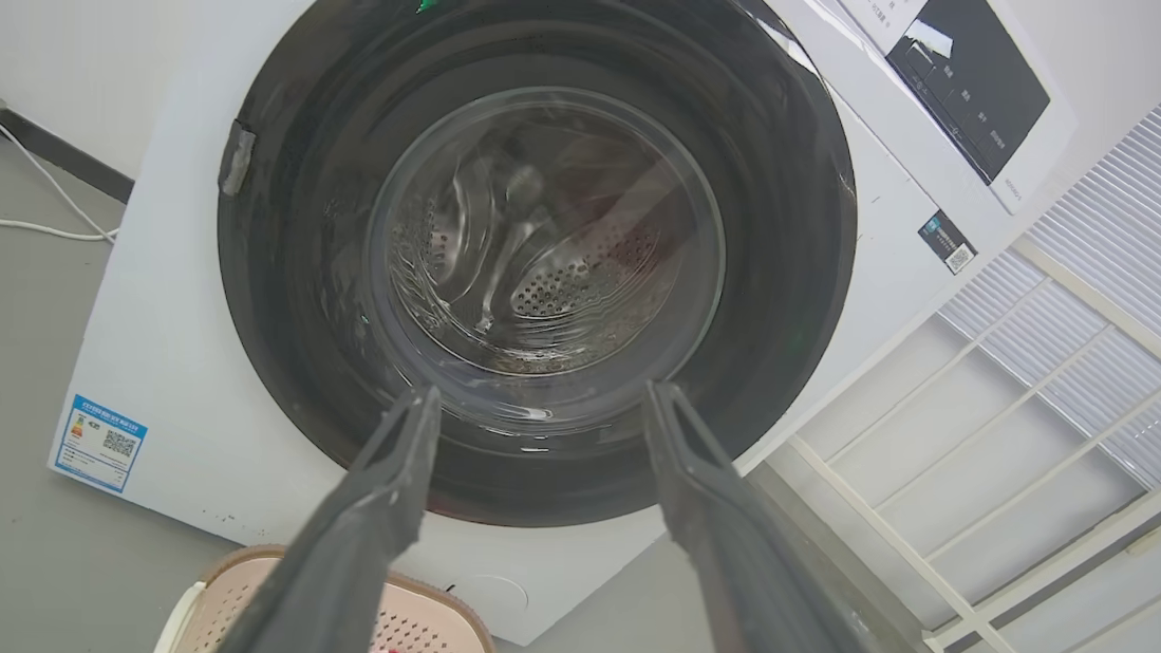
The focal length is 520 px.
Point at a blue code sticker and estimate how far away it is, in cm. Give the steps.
Pixel: (101, 436)
Endpoints: (64, 430), (135, 459)
Size in the image = sqrt((135 - 64)^2 + (459 - 430)^2) = 77 px
Real size ≈ 7.2 cm
Distance = focal length * real size / size in the image = 520 * 7.2 / 77 = 48.6 cm
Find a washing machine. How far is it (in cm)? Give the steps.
Pixel: (528, 204)
Endpoints: (89, 322), (917, 322)
Size in the image = 917 - 89 = 828 px
Real size ≈ 74.7 cm
Distance = focal length * real size / size in the image = 520 * 74.7 / 828 = 46.9 cm
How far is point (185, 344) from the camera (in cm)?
45.3
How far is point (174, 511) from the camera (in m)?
0.556
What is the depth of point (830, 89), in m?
0.380
